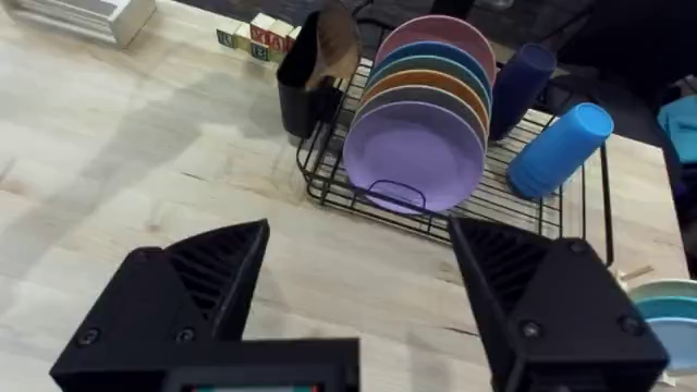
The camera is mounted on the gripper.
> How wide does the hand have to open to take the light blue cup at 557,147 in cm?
6.6
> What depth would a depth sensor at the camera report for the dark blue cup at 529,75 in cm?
52.5
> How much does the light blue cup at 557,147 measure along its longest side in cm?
16.0
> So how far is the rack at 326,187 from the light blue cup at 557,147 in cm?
30.6
